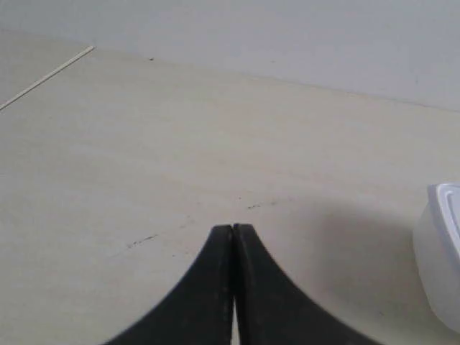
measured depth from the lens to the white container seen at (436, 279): 32.5 cm
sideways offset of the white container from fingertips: right by 18.8 cm
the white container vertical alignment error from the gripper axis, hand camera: down by 14.7 cm
